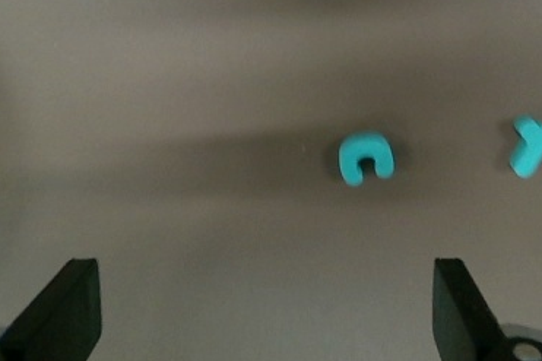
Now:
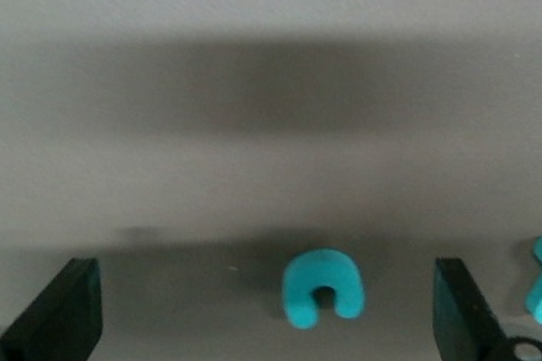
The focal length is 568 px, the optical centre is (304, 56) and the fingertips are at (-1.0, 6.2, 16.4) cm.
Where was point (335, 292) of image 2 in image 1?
[374, 161]
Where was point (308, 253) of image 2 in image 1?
[354, 134]
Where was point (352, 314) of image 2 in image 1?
[387, 175]
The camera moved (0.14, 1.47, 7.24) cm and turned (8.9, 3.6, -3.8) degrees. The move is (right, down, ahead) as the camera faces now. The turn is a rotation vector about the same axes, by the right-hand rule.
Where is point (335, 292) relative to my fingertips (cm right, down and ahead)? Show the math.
In image 1: (374, 161)
Lens distortion: small
With the camera's turn undone = (374, 161) rotated by (-8.9, -3.6, 3.8) degrees = (330, 258)
Disparity in y = 258 - 292 = -34 px
Pixels from centre = 258 - 56 = 202 px
Depth = (focal length · move down - pixels from centre · move ahead) / disparity = (568 · 1.47 - 202 · 7.24) / (-34) = (834.96 - 1462.48) / (-34) = -627.52 / (-34) = 18.5 cm
Right of the camera = (x - centre x) · depth / focal length = (335 - 304) · 18.5 / 568 = 1.0 cm
Down from the camera = (y - centre y) · depth / focal length = (292 - 56) · 18.5 / 568 = 7.7 cm
From the fingertips = (right, down, depth) - fingertips = (1.0, 7.7, 18.5) - (-1.0, 6.2, 16.4) = (2.0, 1.5, 2.1) cm
If I closed now, would that point be between the fingertips? no
